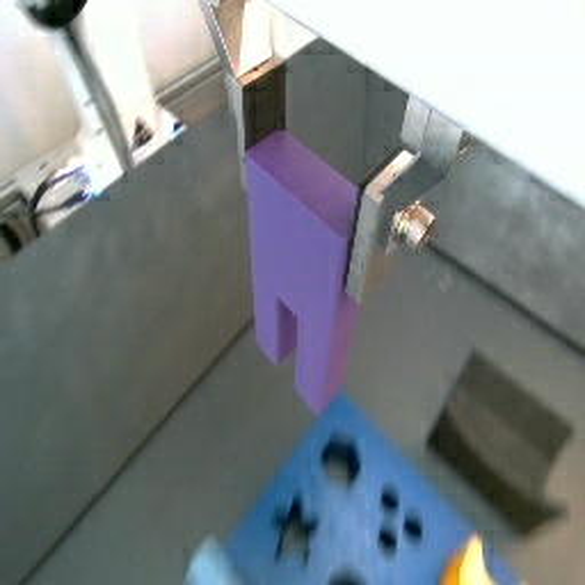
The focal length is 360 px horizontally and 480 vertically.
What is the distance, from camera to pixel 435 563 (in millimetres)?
323

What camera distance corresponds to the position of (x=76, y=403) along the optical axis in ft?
1.273

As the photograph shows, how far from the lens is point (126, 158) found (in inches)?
20.62

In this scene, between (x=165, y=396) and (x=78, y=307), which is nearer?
(x=78, y=307)

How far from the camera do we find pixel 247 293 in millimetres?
505

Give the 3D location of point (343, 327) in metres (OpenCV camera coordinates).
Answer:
(0.026, 0.011, 0.162)

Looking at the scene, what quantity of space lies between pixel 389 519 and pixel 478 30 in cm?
34.8

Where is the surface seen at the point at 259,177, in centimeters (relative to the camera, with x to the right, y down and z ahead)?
(-1.1, -3.6, 14.5)

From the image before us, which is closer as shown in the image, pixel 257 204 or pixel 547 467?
pixel 257 204

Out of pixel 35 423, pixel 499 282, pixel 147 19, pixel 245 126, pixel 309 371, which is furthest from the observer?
pixel 147 19

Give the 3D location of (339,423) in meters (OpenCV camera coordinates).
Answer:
(0.058, 0.105, 0.387)

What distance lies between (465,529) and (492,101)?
0.357m

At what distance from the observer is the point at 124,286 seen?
16.33 inches

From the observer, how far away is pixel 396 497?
353mm

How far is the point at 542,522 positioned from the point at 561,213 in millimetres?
314

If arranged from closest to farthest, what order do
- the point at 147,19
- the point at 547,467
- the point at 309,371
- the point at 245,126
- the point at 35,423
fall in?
the point at 245,126
the point at 309,371
the point at 35,423
the point at 547,467
the point at 147,19

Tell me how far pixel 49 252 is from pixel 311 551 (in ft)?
1.143

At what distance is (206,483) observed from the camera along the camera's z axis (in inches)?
16.08

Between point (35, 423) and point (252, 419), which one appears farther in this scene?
point (252, 419)

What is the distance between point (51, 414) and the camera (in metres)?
0.375

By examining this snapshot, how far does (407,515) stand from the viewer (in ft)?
1.125

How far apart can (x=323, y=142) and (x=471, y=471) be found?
406 mm

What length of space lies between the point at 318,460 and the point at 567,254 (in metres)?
0.403
